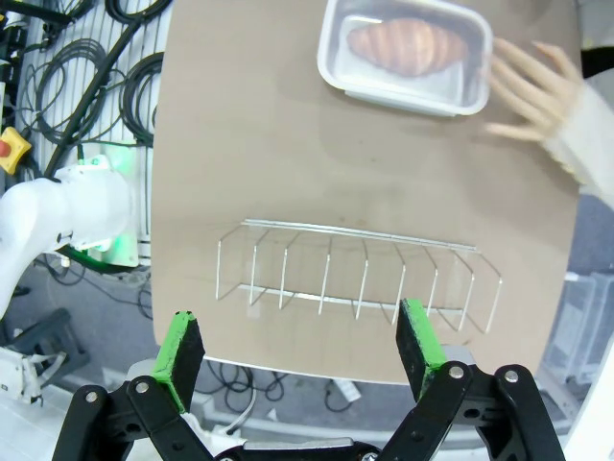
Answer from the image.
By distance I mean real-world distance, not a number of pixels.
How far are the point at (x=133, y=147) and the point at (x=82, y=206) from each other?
Taking depth into account, the point at (x=133, y=147) and the point at (x=82, y=206) are 16 cm apart.
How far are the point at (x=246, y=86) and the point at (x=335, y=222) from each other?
Taking depth into account, the point at (x=246, y=86) and the point at (x=335, y=222) are 20 cm apart.
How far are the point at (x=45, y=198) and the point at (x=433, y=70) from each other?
Taking depth into account, the point at (x=45, y=198) and the point at (x=433, y=70) are 54 cm apart.
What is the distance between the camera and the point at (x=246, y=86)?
In this image, the depth of the point at (x=246, y=86) is roughly 41 cm.
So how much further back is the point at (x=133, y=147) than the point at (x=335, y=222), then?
The point at (x=133, y=147) is farther from the camera than the point at (x=335, y=222) by 15 cm.
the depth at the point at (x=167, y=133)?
In camera coordinates, the point at (x=167, y=133) has a depth of 43 cm.
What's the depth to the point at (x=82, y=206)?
The point at (x=82, y=206) lies at roughly 47 cm from the camera.
